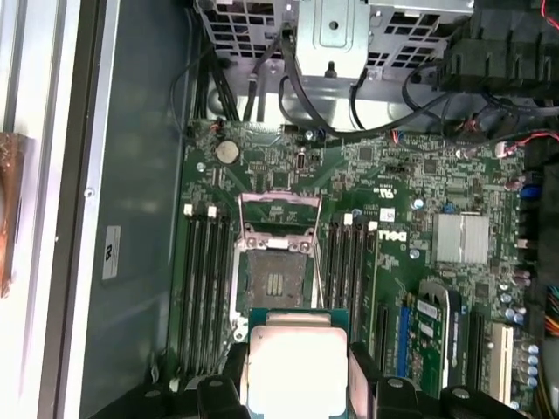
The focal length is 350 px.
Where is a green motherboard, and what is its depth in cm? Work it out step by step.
Pixel: (288, 224)
Edges: (176, 245), (510, 278)
Apparent span = √((510 - 176)² + (278 - 245)²) = 336 px
Physical span ≈ 29.8 cm
Depth = focal length × physical span / apparent span = 350 × 29.8 / 336 = 31.0 cm
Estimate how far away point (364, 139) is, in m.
0.311
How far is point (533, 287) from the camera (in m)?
0.291
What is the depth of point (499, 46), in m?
0.238
